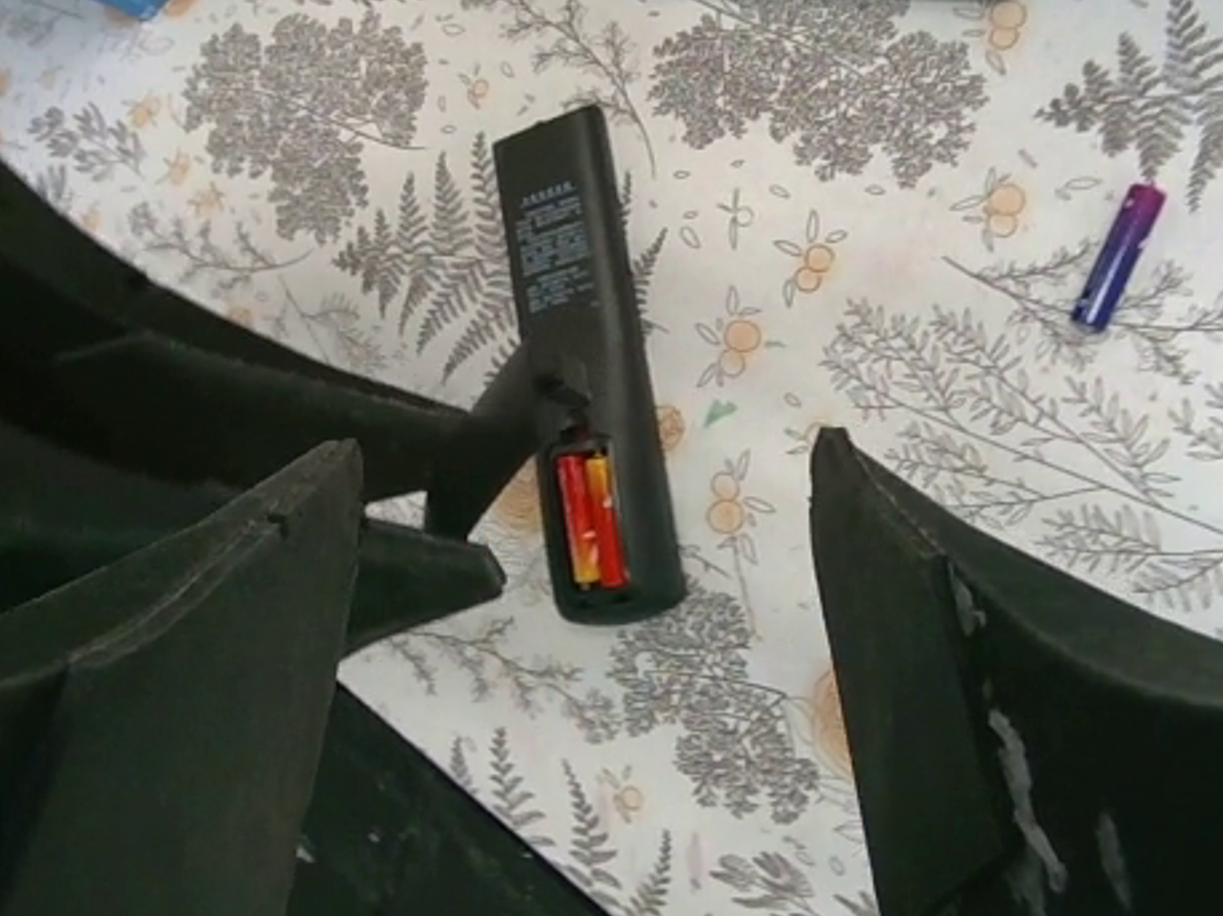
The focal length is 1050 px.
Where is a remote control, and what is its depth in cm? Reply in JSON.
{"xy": [575, 321], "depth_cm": 37.2}
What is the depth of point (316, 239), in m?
0.461
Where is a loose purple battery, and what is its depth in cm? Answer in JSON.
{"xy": [1117, 255], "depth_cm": 29.6}
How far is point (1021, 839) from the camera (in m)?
0.077
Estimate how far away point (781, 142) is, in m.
0.360
